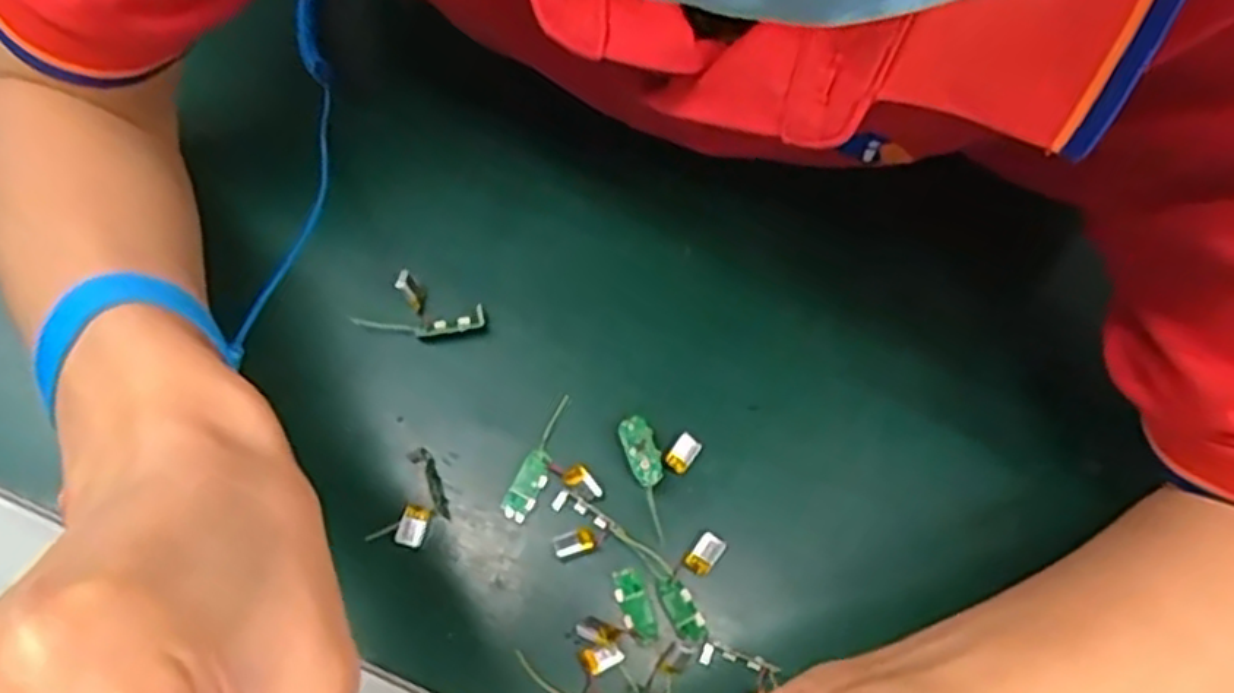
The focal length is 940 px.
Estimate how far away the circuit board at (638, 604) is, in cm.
35.6
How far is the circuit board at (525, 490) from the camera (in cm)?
36.9
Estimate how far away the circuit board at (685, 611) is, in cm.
35.4
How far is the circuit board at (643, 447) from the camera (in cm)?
36.8
